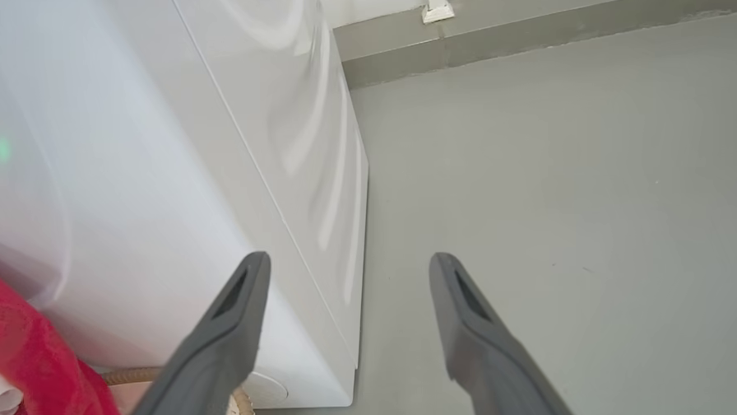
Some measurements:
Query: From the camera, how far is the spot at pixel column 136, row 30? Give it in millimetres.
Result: Close to 160 mm.
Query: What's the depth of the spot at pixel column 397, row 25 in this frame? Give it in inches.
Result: I'd say 38.1 in.
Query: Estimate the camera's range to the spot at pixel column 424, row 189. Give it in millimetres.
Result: Estimated at 649 mm.
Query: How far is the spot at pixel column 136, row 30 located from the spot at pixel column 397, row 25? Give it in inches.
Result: Roughly 35.5 in in a straight line.
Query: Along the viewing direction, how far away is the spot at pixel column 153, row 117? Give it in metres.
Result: The spot at pixel column 153, row 117 sits about 0.178 m away.
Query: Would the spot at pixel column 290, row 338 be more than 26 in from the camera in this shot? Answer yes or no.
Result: No
